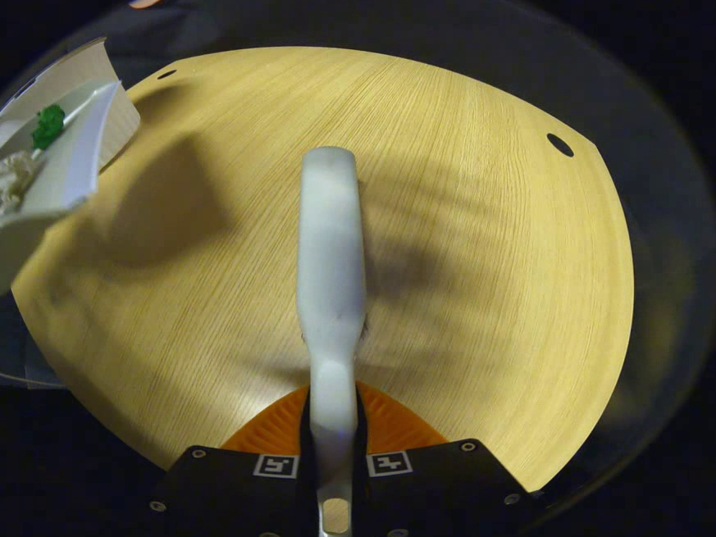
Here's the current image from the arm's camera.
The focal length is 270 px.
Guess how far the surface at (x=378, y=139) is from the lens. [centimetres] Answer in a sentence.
The surface at (x=378, y=139) sits about 20.6 cm away.
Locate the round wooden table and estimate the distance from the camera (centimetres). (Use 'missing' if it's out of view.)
(x=469, y=217), 18.9 cm
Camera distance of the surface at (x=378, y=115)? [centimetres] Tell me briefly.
Close to 21.5 cm.
